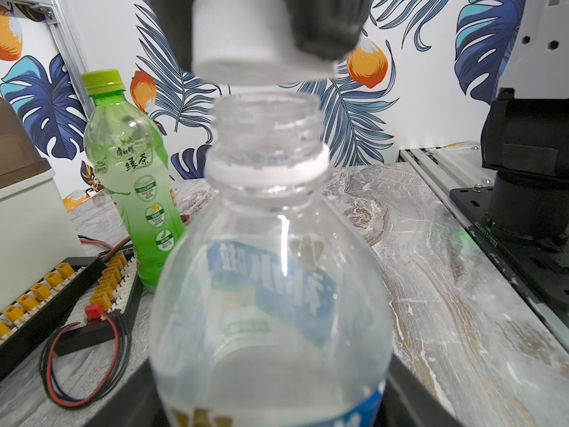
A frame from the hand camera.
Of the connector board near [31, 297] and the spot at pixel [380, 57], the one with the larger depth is the spot at pixel [380, 57].
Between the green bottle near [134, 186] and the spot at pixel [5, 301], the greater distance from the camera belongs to the spot at pixel [5, 301].
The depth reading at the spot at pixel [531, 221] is 271 millimetres.
